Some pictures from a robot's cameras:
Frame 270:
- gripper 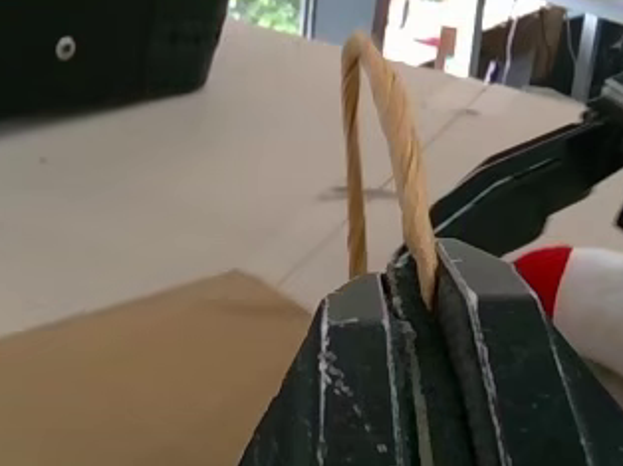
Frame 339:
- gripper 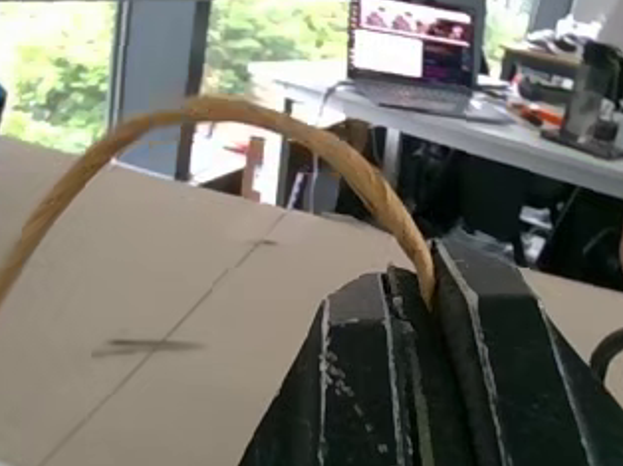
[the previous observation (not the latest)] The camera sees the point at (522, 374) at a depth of 66 mm.
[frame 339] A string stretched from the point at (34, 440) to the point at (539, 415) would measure 316 mm.
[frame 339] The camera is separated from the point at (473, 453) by 64 mm.
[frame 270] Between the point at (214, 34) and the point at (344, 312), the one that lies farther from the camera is the point at (214, 34).
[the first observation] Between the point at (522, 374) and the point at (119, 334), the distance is 274 mm.
